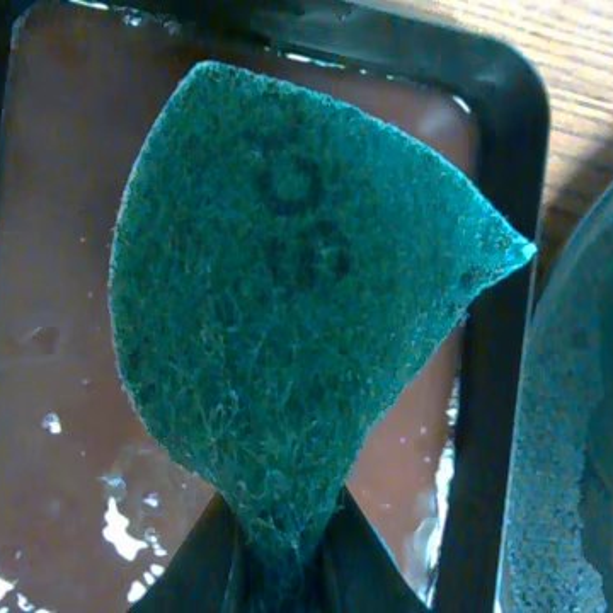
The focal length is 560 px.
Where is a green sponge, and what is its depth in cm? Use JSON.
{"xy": [314, 244], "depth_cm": 8.2}
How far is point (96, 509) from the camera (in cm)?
18.7
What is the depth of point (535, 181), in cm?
19.2
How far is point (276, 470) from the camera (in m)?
0.077
